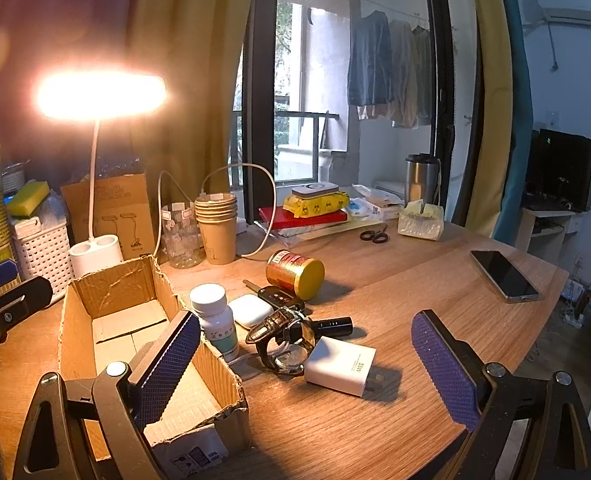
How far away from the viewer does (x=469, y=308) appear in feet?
1.037

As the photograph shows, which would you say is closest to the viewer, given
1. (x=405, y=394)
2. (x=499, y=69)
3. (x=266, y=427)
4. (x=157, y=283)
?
(x=266, y=427)

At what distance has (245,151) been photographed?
71.5 cm

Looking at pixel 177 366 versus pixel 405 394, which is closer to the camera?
pixel 177 366

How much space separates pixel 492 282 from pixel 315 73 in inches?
97.21

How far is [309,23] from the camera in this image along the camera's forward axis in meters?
1.943

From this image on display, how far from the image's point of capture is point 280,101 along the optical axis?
2.387m

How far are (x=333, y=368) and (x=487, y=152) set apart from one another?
1.149 meters

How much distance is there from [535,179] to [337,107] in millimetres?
1737

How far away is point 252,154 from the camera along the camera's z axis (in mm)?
693

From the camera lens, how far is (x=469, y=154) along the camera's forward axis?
0.998m

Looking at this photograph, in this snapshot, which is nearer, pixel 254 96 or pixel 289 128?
pixel 254 96

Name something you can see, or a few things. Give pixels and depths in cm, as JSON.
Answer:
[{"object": "black tube", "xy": [333, 324], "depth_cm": 29.0}, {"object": "white earbud case", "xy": [251, 309], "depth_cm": 31.8}, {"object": "open cardboard box", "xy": [131, 325], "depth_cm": 29.1}, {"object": "car key", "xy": [276, 296], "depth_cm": 35.1}, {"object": "phone", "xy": [503, 275], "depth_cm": 36.4}, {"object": "white pill bottle", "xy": [213, 318], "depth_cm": 23.9}]

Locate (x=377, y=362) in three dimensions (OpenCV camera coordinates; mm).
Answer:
(83, 127, 256)

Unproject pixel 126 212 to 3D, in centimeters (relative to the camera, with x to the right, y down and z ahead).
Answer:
(-29.0, -4.5, 40.4)

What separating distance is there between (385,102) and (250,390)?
169.1 centimetres

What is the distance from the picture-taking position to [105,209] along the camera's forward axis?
1.267ft

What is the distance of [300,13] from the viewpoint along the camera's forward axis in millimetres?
1841
